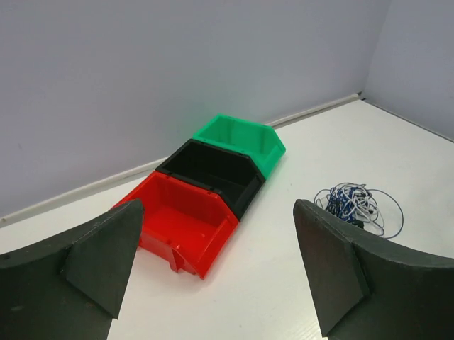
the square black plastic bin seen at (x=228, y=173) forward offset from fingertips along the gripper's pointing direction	29.3 cm
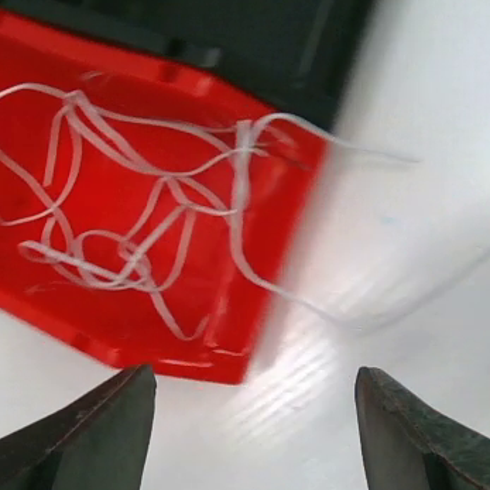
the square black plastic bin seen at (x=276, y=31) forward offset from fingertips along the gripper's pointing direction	20.3 cm
